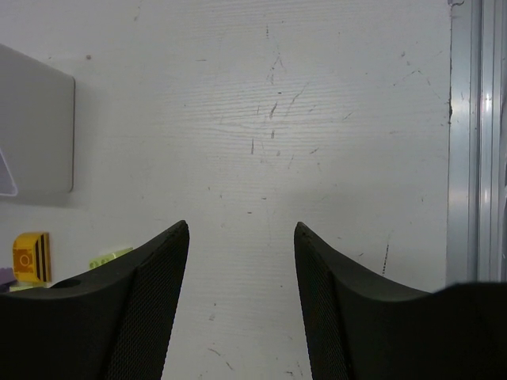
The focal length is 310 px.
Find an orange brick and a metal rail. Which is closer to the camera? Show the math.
Orange brick: at (32, 256), depth: about 37.1 cm
Metal rail: at (475, 142), depth: about 28.5 cm
Depths: 28.5 < 37.1
Answer: metal rail
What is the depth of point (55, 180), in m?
0.352
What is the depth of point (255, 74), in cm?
32.3
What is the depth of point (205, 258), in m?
0.342
